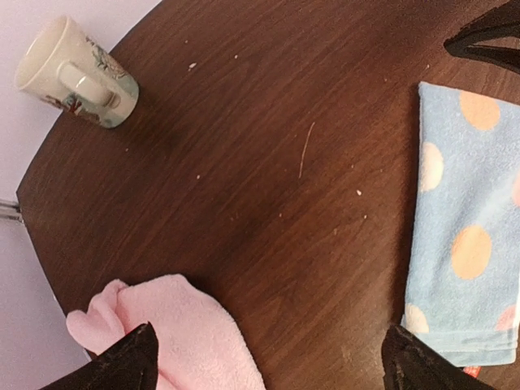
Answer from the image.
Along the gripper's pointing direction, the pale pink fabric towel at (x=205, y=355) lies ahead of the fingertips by 0.08 m.
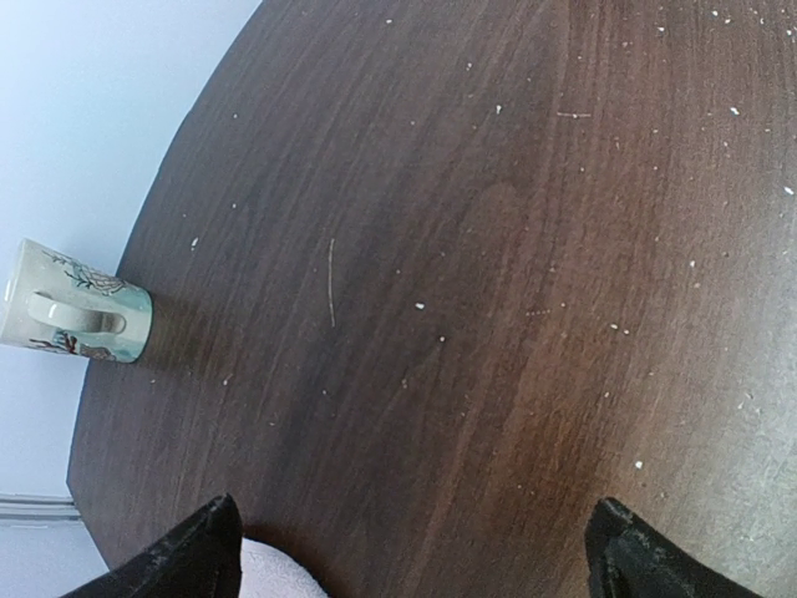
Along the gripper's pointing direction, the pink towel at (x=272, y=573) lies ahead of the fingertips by 0.05 m.
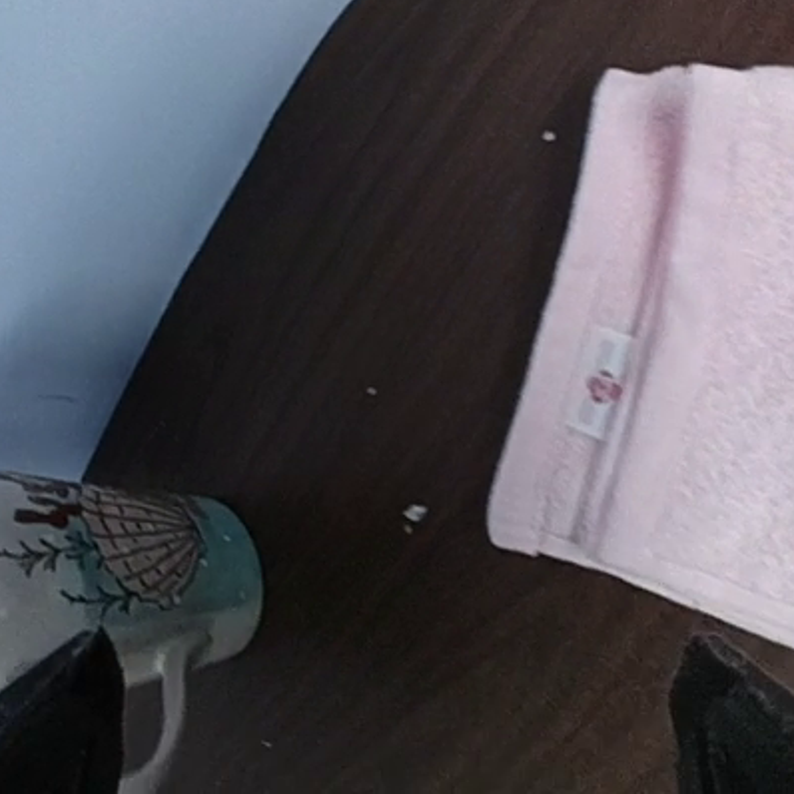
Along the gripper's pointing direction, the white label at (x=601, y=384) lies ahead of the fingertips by 0.10 m.
